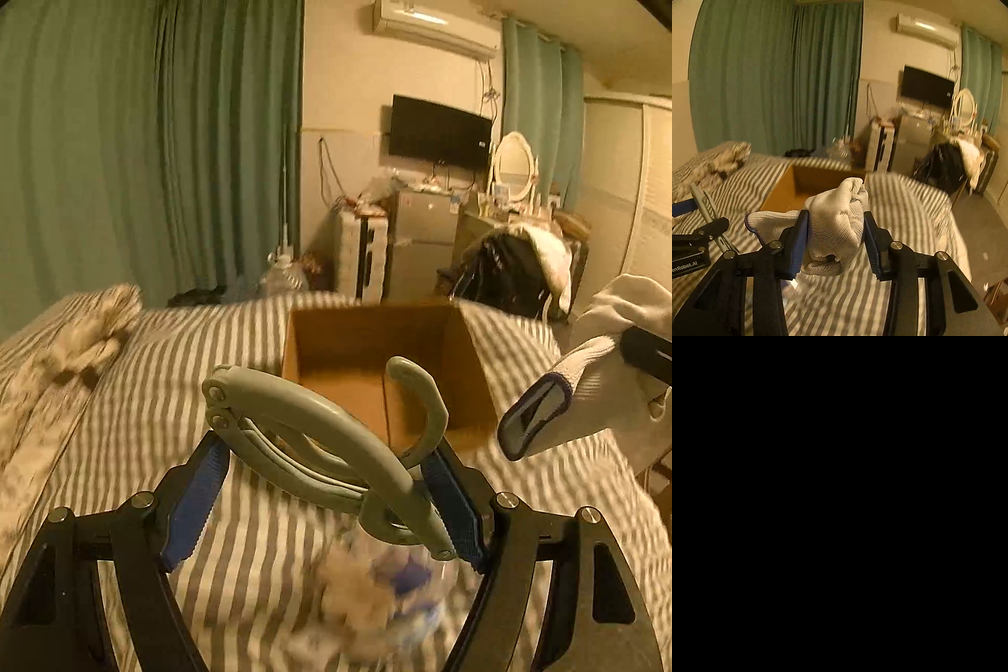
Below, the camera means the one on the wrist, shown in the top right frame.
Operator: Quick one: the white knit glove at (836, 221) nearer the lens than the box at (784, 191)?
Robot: Yes
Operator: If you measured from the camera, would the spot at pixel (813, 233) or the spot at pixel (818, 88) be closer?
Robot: The spot at pixel (813, 233)
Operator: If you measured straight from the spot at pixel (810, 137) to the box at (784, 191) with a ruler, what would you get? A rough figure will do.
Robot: 80 in
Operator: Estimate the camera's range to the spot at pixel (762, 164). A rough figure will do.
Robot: 22 in
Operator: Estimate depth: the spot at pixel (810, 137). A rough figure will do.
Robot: 94 in
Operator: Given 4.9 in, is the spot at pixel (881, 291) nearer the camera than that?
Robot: No
